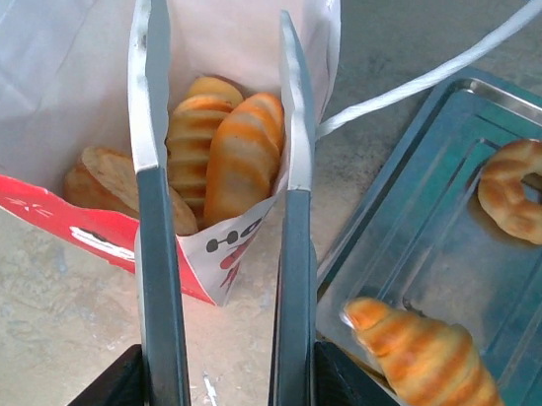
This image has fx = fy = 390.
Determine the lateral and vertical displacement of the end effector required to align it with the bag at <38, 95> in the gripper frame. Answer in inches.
4.3 left, 1.6 up

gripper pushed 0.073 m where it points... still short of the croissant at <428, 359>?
yes

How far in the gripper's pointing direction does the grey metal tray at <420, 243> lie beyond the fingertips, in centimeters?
27.0

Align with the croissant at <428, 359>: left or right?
right

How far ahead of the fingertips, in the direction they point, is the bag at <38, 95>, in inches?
6.2

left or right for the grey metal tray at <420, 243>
right

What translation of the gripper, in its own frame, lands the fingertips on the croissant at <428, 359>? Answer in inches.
6.4 right, 6.6 down, 6.5 forward

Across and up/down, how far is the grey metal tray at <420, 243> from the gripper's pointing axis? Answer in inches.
7.5 right, 4.6 down

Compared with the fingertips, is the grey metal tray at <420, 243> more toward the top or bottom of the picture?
top

